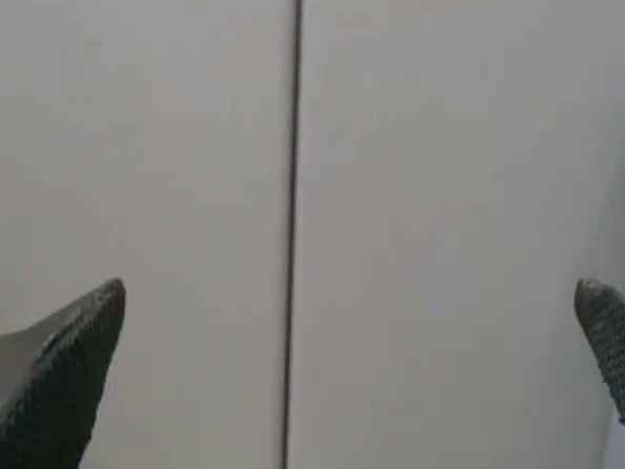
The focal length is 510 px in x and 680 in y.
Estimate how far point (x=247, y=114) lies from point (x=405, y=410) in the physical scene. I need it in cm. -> approx 36.5 cm
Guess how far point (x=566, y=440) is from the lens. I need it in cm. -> Roughly 66.9 cm from the viewpoint.
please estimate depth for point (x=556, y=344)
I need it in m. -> Maybe 0.648 m.
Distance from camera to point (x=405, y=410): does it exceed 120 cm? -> no
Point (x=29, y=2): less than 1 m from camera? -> yes
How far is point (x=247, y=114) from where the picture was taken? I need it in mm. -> Roughly 650 mm from the viewpoint.
